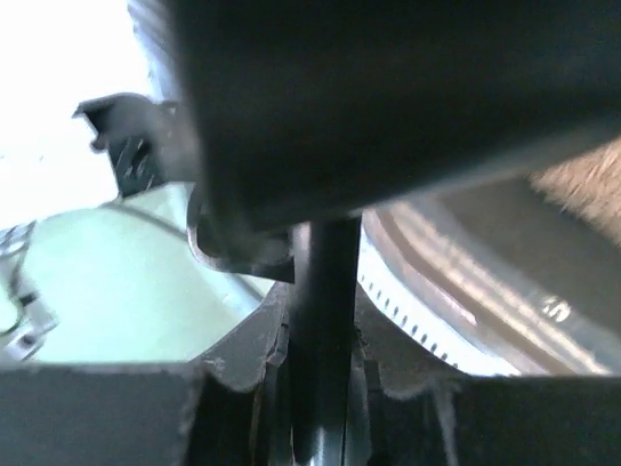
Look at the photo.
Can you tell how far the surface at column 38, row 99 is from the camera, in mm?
around 621 millimeters
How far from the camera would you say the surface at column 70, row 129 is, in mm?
around 356 millimeters
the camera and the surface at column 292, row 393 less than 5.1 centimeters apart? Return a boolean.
false
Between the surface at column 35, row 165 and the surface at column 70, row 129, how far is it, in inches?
around 1.6 inches
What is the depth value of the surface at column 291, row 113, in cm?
around 6.1 centimeters
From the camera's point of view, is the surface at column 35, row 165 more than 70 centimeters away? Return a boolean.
false
